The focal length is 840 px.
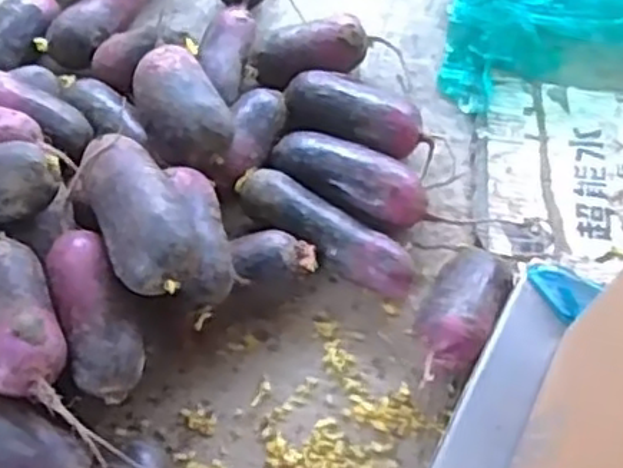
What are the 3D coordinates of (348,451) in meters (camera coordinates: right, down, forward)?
(0.028, 0.172, 0.703)

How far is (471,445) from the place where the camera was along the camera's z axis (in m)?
0.617

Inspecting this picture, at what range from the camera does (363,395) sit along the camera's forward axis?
0.724m

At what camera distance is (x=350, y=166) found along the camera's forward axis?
75.3 cm

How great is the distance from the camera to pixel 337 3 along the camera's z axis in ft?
3.006

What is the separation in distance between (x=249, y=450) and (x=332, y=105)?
31.2 centimetres

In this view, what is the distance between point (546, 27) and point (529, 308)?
0.328 metres

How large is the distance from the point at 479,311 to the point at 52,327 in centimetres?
32.3

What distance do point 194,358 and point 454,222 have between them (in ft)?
0.866

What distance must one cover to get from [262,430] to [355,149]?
0.257 meters

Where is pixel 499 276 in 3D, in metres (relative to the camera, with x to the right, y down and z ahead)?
(0.152, 0.033, 0.720)

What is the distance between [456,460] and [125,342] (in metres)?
0.244

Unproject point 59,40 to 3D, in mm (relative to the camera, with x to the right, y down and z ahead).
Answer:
(-255, -196, 821)

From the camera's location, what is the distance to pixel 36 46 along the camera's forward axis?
2.702 ft

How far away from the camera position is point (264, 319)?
74.9cm

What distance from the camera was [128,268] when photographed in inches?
23.56

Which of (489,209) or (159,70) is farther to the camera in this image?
(489,209)

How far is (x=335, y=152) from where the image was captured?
760mm

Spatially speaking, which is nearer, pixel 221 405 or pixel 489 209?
pixel 221 405

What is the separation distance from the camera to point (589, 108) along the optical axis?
33.52 inches
